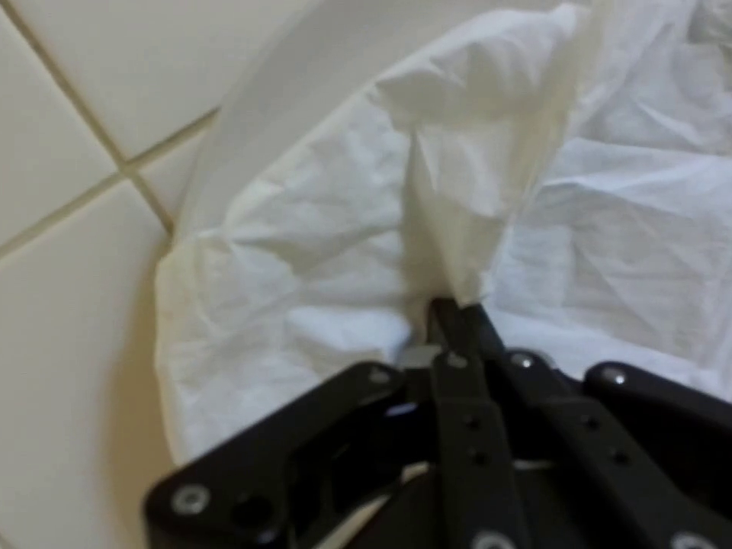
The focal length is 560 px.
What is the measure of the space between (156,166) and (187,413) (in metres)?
0.073

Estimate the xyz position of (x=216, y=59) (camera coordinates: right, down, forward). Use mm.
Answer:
(-40, -58, 151)

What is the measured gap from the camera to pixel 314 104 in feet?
0.510

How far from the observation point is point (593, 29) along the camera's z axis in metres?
0.149

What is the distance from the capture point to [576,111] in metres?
0.153

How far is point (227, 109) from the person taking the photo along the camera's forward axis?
0.504ft

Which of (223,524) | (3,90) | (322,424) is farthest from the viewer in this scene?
(3,90)

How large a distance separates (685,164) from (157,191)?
0.511ft

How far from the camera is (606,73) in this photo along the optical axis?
0.152 m

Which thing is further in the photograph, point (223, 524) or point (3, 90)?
point (3, 90)

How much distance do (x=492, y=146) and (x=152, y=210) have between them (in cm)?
9.9

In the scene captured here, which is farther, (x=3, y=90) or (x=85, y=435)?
(x=85, y=435)

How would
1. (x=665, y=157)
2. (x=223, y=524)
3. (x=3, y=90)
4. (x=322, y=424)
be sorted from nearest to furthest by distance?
(x=223, y=524)
(x=322, y=424)
(x=3, y=90)
(x=665, y=157)

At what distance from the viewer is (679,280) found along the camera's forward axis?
0.584 feet

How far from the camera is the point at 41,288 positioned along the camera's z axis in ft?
0.536

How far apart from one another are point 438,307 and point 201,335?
0.070 meters

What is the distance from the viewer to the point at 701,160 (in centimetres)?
17.0

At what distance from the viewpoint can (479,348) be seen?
137mm

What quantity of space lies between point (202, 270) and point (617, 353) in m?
0.132

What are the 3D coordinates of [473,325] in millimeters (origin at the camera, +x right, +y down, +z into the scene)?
(29, 14, 149)

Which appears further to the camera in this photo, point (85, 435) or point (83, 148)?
point (85, 435)

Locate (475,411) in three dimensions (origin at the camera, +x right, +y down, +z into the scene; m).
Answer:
(0.020, 0.025, 0.101)

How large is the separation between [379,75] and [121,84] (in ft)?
0.228
